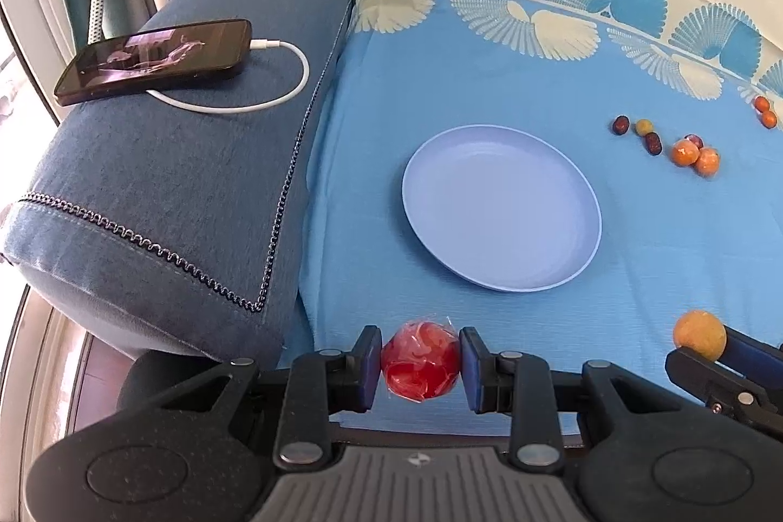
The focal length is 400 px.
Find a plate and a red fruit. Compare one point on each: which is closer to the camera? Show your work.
Plate: at (503, 210), depth ≈ 39.4 cm
Red fruit: at (419, 359), depth ≈ 13.2 cm
Comparison: 13.2 < 39.4
Closer to the camera: red fruit
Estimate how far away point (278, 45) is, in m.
0.267
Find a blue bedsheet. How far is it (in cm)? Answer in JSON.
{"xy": [762, 244], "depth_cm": 41.6}
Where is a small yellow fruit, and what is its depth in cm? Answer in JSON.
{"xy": [699, 332], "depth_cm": 15.0}
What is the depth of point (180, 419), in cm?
6.2
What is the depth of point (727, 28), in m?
0.583
